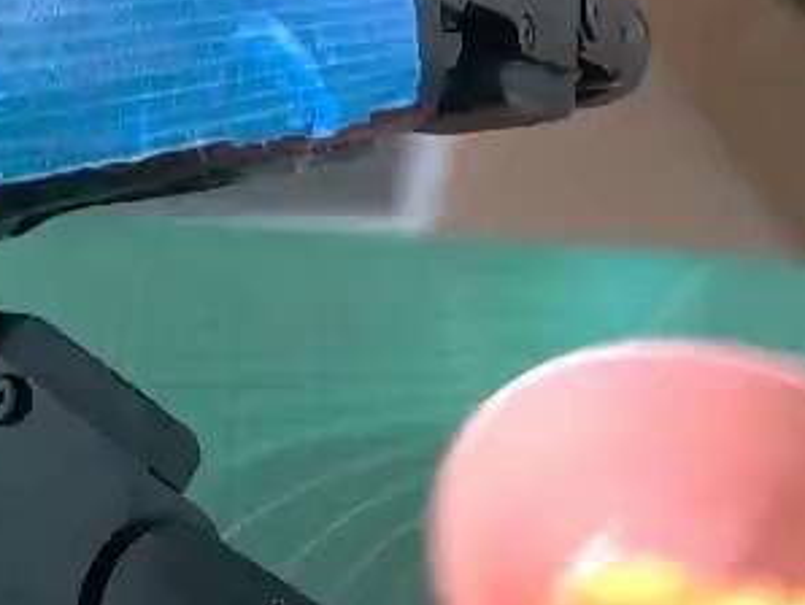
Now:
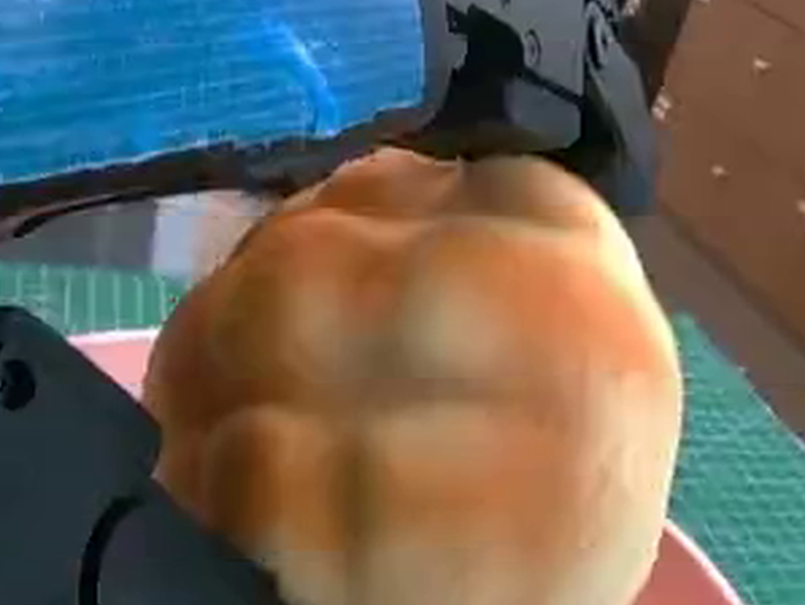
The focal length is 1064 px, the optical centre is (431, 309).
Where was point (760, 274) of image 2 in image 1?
out of view
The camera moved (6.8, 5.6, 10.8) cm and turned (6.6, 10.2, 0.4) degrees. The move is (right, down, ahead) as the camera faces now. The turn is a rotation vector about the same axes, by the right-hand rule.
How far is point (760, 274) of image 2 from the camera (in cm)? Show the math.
In image 1: out of view, so can't triangulate
Depth: about 215.1 cm
